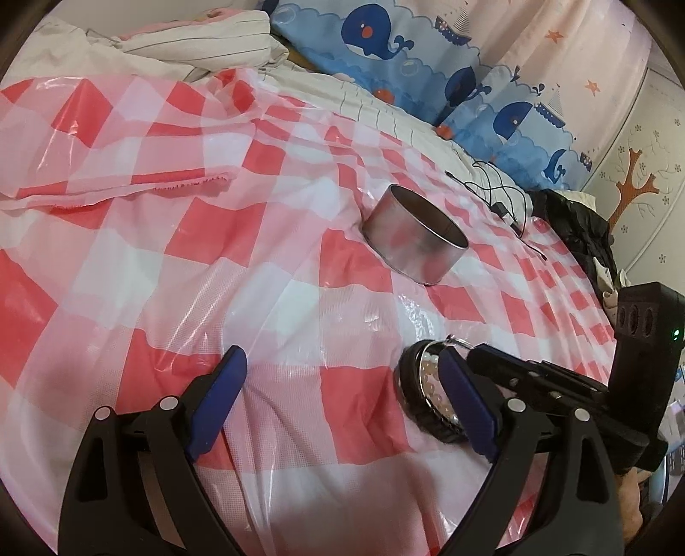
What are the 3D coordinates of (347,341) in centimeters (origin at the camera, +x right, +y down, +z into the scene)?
(0.4, 3.5, 14.2)

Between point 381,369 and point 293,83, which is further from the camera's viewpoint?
point 293,83

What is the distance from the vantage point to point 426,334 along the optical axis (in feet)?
0.59

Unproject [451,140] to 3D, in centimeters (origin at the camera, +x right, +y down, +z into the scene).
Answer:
(41.9, -51.9, 83.7)

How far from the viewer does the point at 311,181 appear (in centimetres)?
21.1

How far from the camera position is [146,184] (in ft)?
0.45

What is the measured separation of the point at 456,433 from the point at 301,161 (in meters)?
0.26

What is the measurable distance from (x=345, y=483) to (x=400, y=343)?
0.09 m

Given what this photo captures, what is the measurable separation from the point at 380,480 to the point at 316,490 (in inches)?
1.20

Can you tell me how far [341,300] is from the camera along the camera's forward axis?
0.16m

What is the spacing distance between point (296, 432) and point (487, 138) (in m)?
1.10

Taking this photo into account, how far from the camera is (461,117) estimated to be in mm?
777

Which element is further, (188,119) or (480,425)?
(188,119)

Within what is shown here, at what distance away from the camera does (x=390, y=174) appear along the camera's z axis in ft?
1.20

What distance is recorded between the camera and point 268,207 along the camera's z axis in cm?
17.3

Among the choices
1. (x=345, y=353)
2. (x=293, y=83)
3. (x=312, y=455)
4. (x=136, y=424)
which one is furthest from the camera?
(x=293, y=83)

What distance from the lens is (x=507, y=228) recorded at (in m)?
0.49
